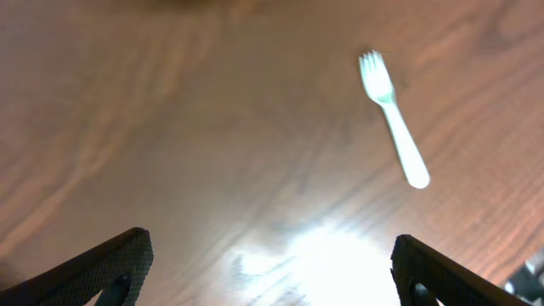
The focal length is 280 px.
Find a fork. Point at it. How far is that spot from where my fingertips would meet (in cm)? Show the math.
Where the fingertips would meet: at (268, 253), depth ≈ 9.5 cm
Fork: at (376, 81), depth ≈ 30.0 cm
Forward = object depth − fingertip depth = 30.0 − 9.5 = 20.5 cm
Right of the fingertips ≈ 11.8 cm
Down from the fingertips ≈ -11.2 cm
Total distance = √(forward² + right² + down²) = √(20.5² + 11.8² + (-11.2)²) = 26.2 cm
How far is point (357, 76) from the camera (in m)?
0.300
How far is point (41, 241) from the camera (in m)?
0.302
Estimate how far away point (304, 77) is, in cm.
29.6
